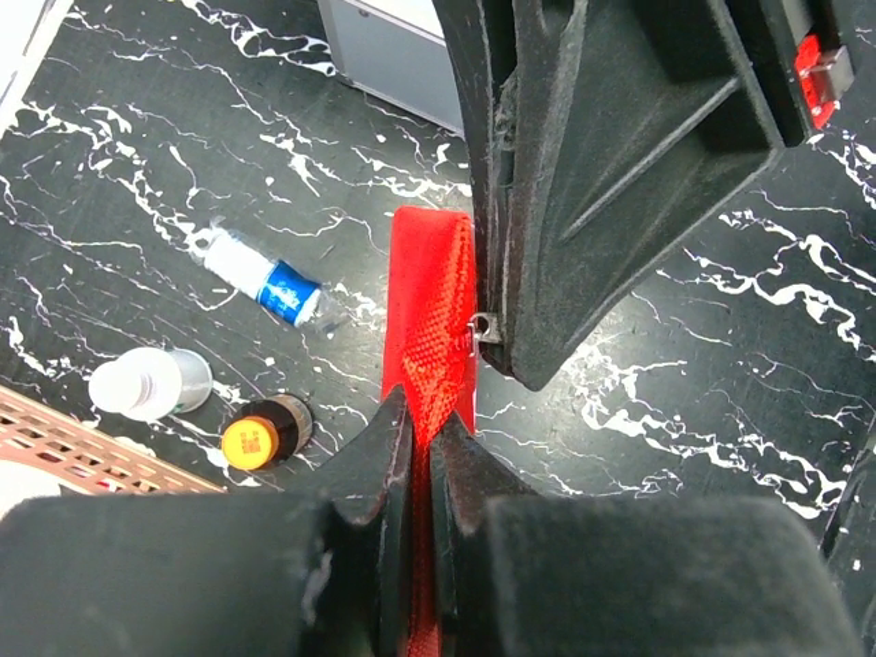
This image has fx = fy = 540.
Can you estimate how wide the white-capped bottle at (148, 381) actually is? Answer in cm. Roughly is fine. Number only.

5

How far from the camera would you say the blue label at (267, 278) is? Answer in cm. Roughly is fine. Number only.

38

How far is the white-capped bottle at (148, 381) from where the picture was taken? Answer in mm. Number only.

312

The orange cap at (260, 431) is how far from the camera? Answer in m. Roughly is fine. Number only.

0.30

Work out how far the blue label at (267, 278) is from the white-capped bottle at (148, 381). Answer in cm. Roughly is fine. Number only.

11

